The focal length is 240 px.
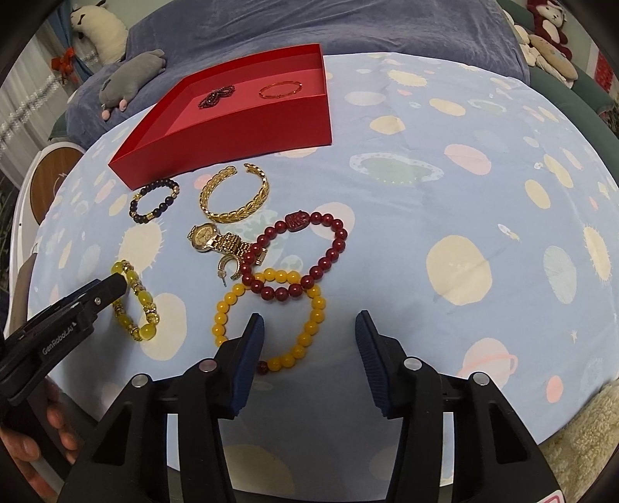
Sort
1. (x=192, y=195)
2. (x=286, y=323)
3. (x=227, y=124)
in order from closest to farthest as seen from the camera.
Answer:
1. (x=286, y=323)
2. (x=227, y=124)
3. (x=192, y=195)

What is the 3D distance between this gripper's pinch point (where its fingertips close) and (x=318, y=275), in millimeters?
29

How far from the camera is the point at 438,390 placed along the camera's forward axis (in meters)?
0.06

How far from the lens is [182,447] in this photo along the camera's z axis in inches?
1.56

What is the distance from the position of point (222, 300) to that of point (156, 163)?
0.544 feet

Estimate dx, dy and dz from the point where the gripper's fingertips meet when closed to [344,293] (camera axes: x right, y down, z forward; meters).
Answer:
(0.017, -0.018, 0.003)

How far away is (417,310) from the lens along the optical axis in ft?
0.40

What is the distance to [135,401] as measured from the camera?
0.167 feet

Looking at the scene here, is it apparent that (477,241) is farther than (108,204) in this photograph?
No

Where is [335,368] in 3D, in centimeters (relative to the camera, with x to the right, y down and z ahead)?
(1.3, 5.5, 11.4)

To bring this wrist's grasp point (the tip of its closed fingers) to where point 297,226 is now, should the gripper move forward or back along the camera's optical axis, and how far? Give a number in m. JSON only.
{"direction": "forward", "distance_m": 0.024}

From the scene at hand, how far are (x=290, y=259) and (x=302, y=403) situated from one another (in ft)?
0.28

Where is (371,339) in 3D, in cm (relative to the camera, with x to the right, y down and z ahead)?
(2.5, 3.2, 9.2)

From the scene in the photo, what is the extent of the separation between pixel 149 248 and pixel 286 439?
0.18 m

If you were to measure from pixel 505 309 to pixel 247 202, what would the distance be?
194mm

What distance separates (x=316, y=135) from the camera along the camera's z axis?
18.0 centimetres

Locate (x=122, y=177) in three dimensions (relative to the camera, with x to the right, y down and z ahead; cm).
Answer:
(-21.3, -9.5, 19.7)

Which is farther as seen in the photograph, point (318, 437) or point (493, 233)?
point (493, 233)

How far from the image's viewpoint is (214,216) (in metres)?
0.17

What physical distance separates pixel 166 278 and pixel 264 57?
0.36m

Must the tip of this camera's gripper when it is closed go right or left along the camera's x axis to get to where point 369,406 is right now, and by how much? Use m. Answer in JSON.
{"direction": "right", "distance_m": 0.029}

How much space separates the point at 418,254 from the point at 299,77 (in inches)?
12.60

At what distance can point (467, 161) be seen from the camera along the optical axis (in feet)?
0.54

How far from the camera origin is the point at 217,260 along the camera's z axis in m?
0.15

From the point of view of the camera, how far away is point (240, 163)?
0.20 metres

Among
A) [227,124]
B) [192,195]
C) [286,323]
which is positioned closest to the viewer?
[286,323]
